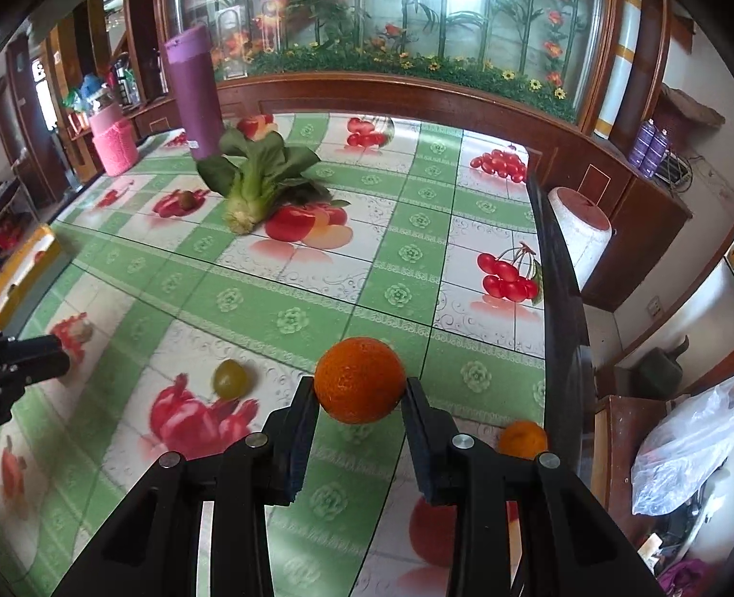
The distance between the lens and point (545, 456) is 6.0 cm.
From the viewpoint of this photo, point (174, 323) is 19.9 cm away.
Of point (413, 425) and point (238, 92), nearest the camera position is point (413, 425).
